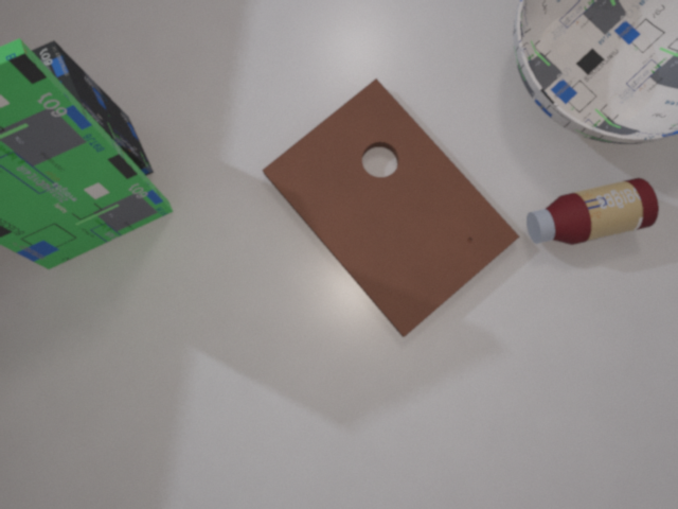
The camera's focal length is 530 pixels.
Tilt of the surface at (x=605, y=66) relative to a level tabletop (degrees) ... 0
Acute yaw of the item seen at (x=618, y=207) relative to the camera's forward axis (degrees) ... 77
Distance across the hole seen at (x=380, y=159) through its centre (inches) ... 1.4
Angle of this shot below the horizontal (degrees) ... 82
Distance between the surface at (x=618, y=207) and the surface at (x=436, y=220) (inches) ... 6.2
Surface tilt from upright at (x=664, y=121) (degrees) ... 36
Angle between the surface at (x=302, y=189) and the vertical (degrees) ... 90
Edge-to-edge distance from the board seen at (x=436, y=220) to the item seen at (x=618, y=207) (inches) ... 0.4
